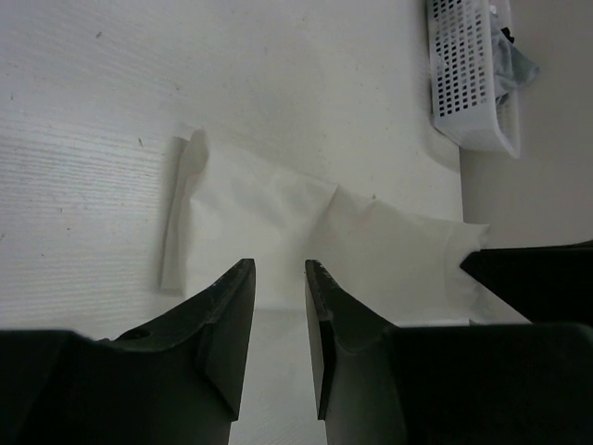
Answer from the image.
farther one between the point at 340,127 and the point at 159,195	the point at 340,127
range offset the point at 548,34 behind the point at 293,108	361mm
the point at 309,222 camera distance	350mm
depth offset the point at 520,308 relative to the point at 19,261	33mm
